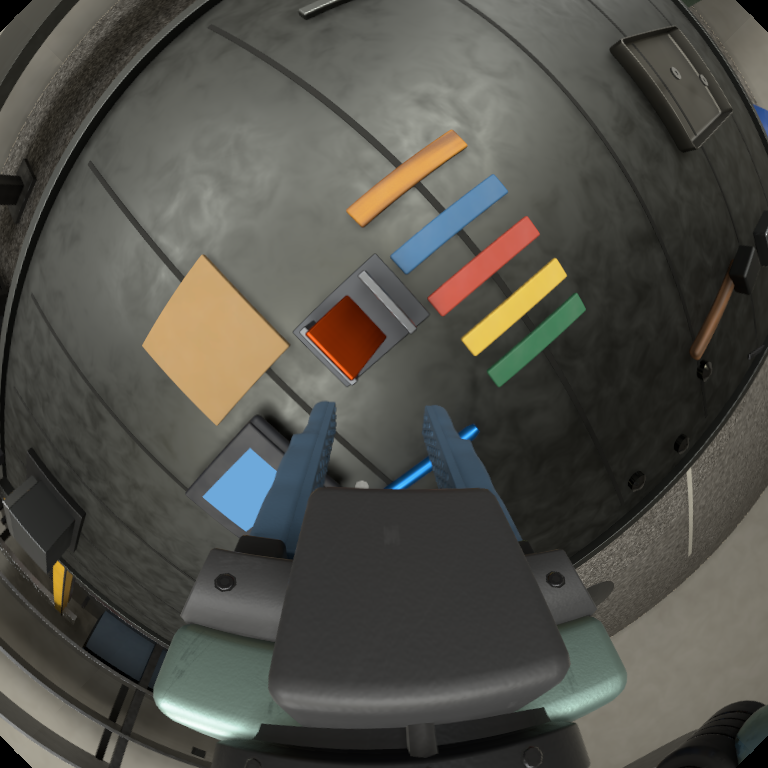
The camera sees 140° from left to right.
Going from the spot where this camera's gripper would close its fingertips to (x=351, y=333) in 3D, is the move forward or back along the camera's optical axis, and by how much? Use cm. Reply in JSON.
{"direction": "forward", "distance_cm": 17.9}

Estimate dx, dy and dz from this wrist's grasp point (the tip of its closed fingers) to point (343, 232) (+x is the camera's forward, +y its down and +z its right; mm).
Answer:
(187, -205, -48)

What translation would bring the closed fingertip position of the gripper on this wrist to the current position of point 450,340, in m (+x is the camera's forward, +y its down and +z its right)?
(0.237, -0.075, 0.090)

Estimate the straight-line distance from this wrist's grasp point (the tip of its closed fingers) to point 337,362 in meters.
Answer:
0.17

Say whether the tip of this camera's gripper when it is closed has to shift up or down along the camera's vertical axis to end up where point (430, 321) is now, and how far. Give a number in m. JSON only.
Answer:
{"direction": "up", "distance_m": 0.099}

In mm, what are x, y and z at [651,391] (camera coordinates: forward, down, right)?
(439, 14, 503)

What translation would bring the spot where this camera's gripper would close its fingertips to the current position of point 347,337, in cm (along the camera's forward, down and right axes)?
(17.4, -6.9, -3.8)

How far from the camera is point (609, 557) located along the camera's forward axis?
1896 mm

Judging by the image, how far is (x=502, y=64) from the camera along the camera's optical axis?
25.9cm

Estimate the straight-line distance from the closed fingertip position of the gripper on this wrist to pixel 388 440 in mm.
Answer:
294

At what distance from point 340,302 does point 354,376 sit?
0.291 ft

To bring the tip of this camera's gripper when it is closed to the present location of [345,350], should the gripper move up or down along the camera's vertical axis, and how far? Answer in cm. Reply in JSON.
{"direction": "up", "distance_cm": 5.4}

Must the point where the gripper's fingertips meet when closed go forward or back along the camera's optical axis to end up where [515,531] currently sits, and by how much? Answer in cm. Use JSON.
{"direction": "back", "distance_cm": 9.0}

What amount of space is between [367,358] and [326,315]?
0.217ft

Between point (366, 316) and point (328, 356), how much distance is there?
77 mm

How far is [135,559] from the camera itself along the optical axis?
58.9cm

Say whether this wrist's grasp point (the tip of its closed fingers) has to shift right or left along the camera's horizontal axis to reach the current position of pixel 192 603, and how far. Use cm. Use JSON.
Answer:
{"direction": "left", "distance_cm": 3.3}

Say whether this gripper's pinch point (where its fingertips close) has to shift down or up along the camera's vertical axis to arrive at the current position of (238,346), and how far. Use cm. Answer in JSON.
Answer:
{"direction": "up", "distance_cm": 6.9}

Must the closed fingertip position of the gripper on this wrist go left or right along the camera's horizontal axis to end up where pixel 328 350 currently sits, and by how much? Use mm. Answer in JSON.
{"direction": "left", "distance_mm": 56}

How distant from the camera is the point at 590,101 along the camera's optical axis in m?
0.27
